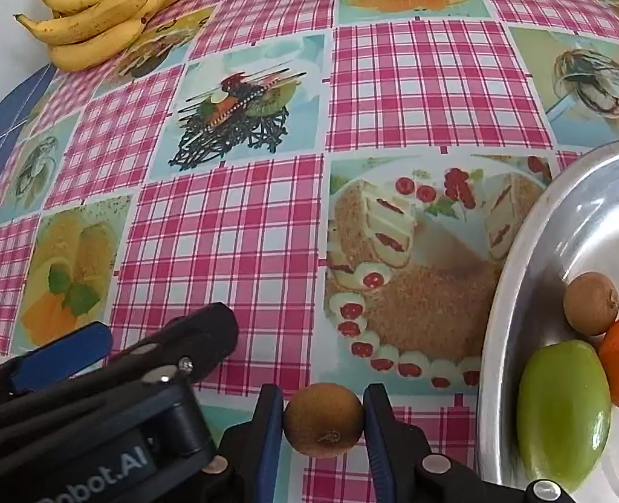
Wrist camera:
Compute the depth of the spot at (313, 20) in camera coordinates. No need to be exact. Approximately 25 cm.
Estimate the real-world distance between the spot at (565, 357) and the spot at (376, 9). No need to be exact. Best guess: 26 cm.
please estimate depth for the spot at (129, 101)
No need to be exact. The spot at (129, 101) sits about 28 cm away.
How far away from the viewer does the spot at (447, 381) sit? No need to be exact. Around 13 cm.
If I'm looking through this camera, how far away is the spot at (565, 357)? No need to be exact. Somewhere near 10 cm.
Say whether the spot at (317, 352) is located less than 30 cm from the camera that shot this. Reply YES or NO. YES
